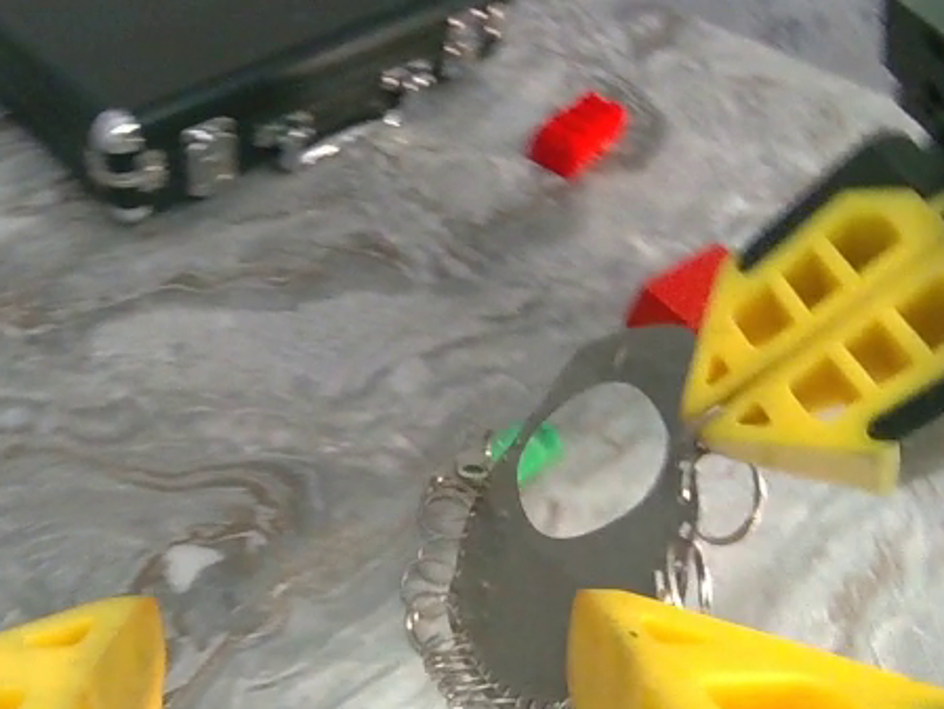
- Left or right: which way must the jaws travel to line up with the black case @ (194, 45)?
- Left
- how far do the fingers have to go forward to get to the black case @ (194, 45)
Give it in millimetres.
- 388 mm
